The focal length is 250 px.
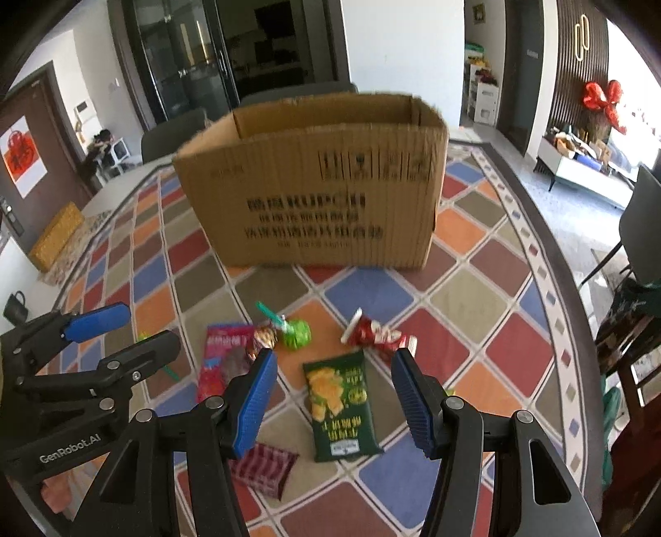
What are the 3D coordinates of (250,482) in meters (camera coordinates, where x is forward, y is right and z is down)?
(0.147, -0.065, 0.155)

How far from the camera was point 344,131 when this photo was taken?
0.481ft

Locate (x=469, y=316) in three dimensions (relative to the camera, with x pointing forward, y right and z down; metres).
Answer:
(0.220, 0.130, 0.031)

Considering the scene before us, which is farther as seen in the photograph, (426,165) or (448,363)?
(448,363)

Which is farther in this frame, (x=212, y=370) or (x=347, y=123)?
(x=347, y=123)

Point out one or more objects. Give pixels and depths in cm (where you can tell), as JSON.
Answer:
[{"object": "green chip bag", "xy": [338, 405], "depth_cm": 17.9}, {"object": "yellow box", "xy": [56, 234]}, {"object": "maroon wrapper", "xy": [265, 466], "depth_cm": 15.3}, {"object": "open cardboard box", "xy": [322, 181], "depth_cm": 18.1}, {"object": "red-blue packet", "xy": [222, 356], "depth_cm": 20.7}, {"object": "red packet", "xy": [377, 332], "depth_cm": 20.3}]

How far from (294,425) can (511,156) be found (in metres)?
2.851

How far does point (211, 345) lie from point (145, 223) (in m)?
0.374

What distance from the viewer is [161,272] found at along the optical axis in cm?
30.7

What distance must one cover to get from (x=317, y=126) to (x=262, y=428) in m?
0.325

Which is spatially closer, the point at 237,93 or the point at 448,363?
the point at 448,363

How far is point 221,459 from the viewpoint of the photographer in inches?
2.01

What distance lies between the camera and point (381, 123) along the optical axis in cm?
25.4

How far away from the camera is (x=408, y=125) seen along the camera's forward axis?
0.251m

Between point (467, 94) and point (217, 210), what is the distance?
12.641ft

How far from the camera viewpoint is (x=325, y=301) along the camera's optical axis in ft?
0.817

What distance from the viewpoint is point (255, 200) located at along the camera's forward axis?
0.663 ft

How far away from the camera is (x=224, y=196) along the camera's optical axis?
19.9cm
